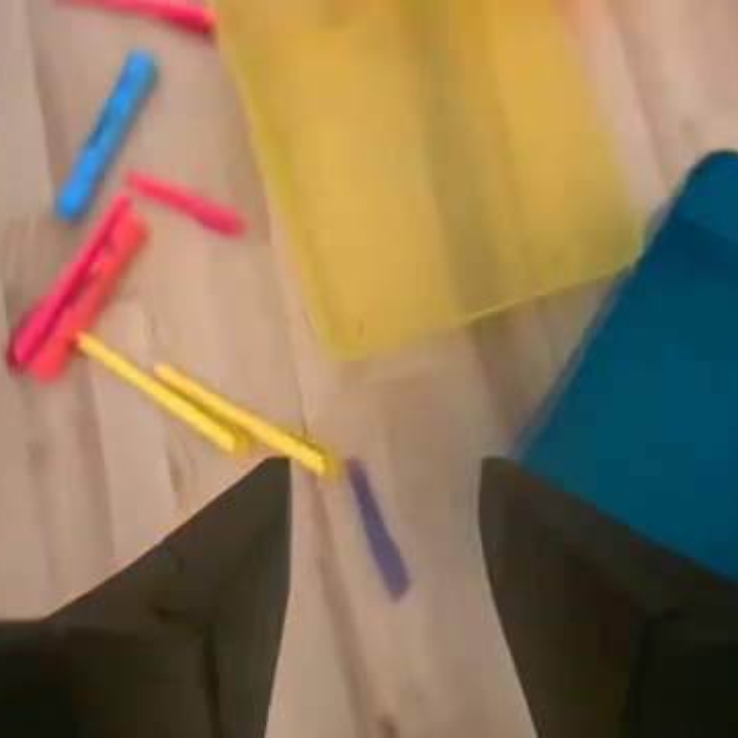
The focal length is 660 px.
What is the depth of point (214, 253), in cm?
43.9
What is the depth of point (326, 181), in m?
0.438
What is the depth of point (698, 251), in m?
0.417
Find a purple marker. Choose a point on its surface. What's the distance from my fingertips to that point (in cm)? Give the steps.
Where the fingertips would meet: pixel (392, 485), depth ≈ 10.9 cm
Purple marker: pixel (376, 527), depth ≈ 41.5 cm
Forward = object depth - fingertip depth = 41.5 - 10.9 = 30.6 cm
Right of the fingertips ≈ 2.0 cm
Down from the fingertips ≈ 7.9 cm
Straight-line distance = sqrt(forward^2 + right^2 + down^2) = sqrt(30.6^2 + 2.0^2 + 7.9^2) = 31.7 cm
